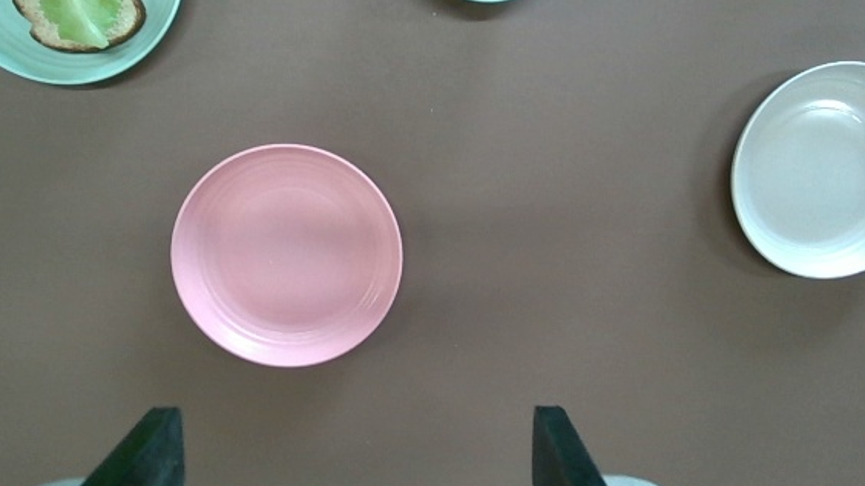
For the pink plate seen at x=286, y=243 to come early in a sideways sweep across the picture, which side should the sweep start on, left or right?

left

Once the photo is flipped left to right, which side of the frame holds the pink plate seen at x=286, y=243, right or left?

right

